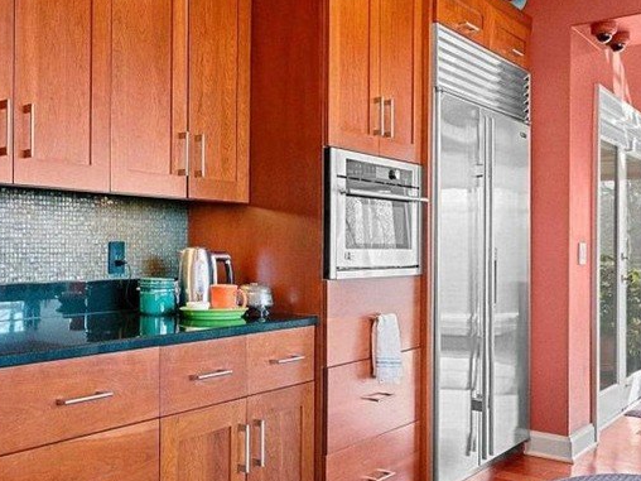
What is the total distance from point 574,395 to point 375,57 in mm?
2363

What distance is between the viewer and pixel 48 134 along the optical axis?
6.60 ft

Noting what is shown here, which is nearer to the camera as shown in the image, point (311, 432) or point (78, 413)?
point (78, 413)

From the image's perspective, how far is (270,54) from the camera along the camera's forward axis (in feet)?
9.07

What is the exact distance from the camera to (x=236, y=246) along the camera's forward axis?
283 cm

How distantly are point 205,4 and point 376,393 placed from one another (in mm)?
1629

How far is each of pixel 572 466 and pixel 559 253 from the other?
1.13 m

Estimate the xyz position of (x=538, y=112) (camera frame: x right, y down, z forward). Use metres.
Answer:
(1.18, -0.71, 4.27)

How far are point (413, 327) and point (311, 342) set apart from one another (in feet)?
2.39

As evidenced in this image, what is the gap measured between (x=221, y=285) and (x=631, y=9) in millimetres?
2792

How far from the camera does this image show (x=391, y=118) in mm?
3027

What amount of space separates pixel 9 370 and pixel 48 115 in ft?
2.62

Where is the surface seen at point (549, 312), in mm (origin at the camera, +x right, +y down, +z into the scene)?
(1224, 398, 4214)

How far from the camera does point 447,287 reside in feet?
11.0

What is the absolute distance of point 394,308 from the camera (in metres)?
3.06

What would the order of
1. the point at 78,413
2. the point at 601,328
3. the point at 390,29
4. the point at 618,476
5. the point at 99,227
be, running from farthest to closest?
1. the point at 601,328
2. the point at 390,29
3. the point at 99,227
4. the point at 78,413
5. the point at 618,476

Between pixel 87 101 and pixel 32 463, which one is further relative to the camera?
pixel 87 101

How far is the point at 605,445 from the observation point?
14.9ft

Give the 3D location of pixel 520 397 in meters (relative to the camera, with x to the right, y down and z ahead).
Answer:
(1.04, 0.84, 4.07)

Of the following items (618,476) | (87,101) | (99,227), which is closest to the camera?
(618,476)

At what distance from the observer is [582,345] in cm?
437

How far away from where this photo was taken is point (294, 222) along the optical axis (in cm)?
268
